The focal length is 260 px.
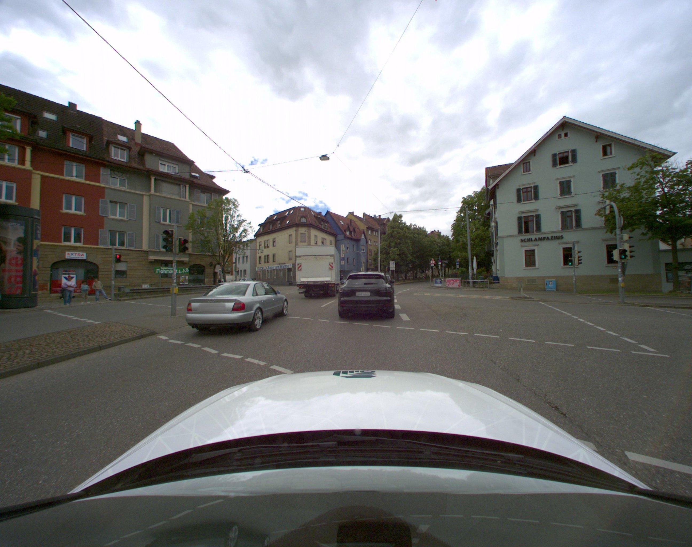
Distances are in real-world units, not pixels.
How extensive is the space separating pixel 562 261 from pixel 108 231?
154 feet

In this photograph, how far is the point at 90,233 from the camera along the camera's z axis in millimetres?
26905

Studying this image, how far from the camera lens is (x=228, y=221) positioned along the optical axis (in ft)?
98.1

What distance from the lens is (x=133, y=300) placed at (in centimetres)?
1706

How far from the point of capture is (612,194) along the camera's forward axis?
824 inches

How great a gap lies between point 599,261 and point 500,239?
8.26m

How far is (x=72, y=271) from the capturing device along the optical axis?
26021 mm

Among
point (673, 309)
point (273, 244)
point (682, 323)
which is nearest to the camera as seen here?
point (682, 323)

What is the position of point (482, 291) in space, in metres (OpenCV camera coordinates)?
(12.32, 1.81, 24.18)

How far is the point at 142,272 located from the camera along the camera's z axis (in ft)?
98.2

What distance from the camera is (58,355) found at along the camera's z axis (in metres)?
4.68

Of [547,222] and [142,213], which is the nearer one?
[547,222]

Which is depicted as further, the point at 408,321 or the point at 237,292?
the point at 408,321

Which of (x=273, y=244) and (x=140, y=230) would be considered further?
(x=273, y=244)

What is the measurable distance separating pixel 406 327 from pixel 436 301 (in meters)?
7.82

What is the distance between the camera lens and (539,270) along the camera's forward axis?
2617 centimetres

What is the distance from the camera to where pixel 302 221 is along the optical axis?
51888 millimetres

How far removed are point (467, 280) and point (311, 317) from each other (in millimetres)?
22566

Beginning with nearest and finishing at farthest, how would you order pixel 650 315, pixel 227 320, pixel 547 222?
pixel 227 320, pixel 650 315, pixel 547 222

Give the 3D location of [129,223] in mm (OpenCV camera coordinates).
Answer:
(-24994, -5381, 29255)

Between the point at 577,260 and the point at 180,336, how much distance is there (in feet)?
91.0

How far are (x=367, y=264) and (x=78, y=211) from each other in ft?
171

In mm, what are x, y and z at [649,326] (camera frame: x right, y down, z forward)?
(8588, 1545, 7448)
